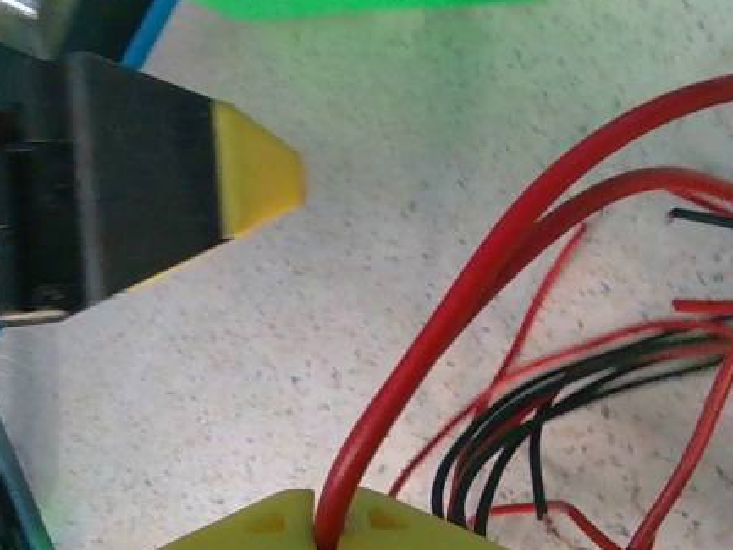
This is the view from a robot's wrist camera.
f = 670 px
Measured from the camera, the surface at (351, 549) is 73 mm away.
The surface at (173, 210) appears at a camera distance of 156 mm.
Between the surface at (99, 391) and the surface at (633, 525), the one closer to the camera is the surface at (633, 525).
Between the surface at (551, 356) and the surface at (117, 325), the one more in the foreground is the surface at (551, 356).
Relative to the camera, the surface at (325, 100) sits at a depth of 400 mm.
